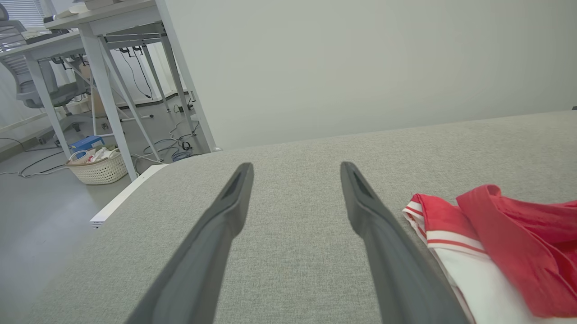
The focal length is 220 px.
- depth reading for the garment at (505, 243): 0.173m
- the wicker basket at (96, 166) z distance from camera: 1.183m
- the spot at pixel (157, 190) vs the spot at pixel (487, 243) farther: The spot at pixel (157, 190)
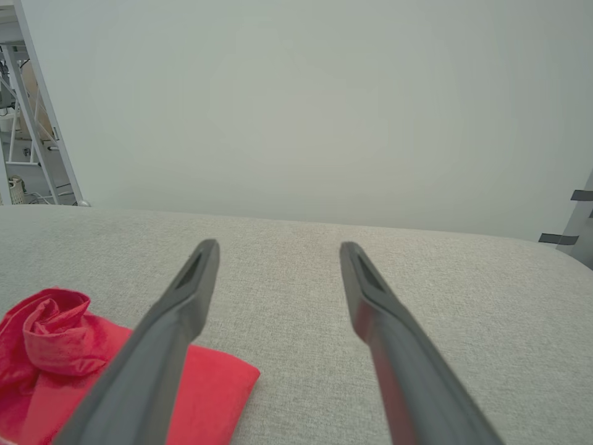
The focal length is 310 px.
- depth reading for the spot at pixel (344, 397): 0.228m
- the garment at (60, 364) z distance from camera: 0.183m
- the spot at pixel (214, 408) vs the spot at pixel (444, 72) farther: The spot at pixel (444, 72)
